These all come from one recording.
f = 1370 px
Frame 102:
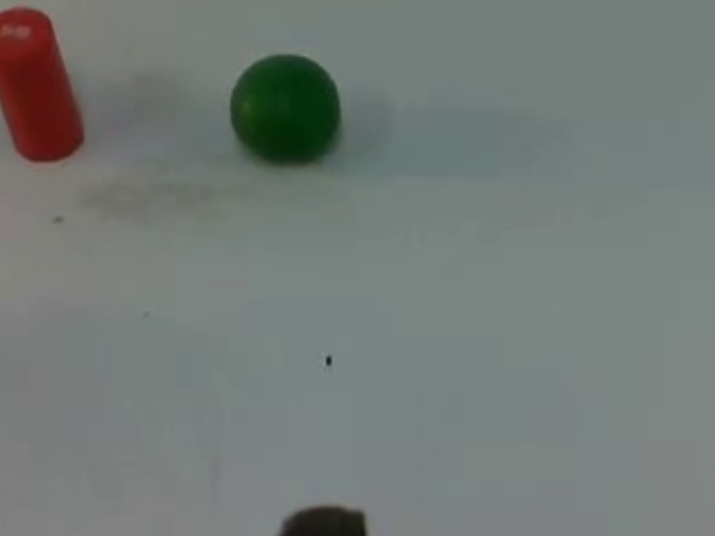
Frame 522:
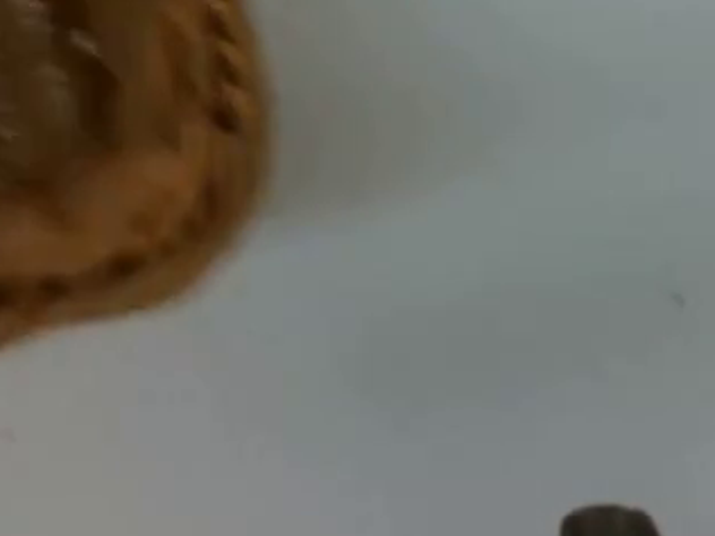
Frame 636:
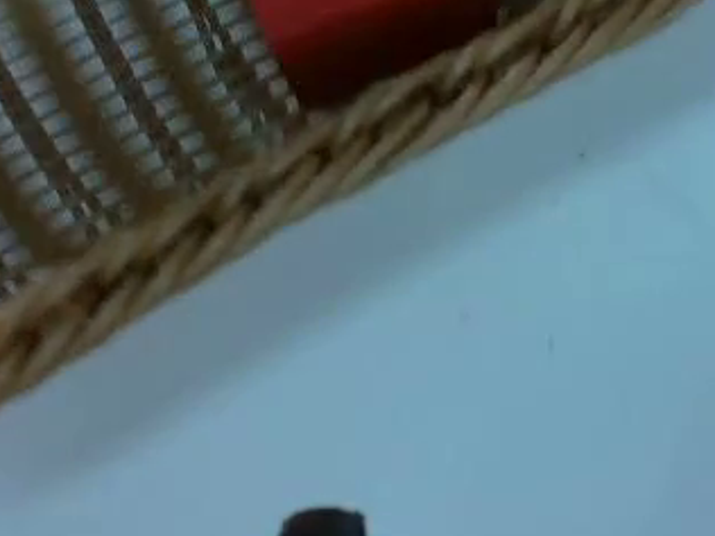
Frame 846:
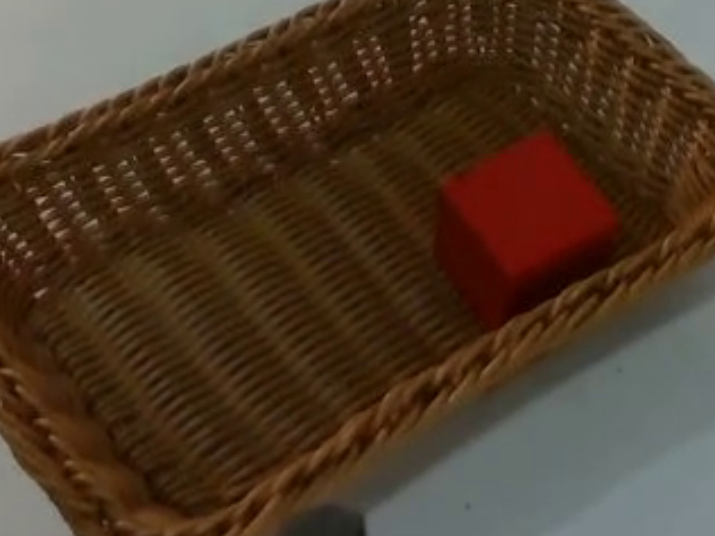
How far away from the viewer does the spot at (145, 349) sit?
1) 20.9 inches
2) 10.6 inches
1
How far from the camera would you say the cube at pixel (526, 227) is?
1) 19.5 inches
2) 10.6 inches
1
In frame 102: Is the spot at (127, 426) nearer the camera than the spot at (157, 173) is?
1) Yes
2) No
1
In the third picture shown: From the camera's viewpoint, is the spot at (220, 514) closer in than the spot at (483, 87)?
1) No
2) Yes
1
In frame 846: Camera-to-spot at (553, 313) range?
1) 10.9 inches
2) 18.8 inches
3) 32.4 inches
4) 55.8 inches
2
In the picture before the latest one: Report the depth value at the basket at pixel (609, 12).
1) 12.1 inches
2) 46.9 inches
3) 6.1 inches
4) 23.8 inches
1
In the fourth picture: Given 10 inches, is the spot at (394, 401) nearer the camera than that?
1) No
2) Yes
1
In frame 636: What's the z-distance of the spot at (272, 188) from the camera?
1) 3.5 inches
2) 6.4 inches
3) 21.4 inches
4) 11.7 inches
4
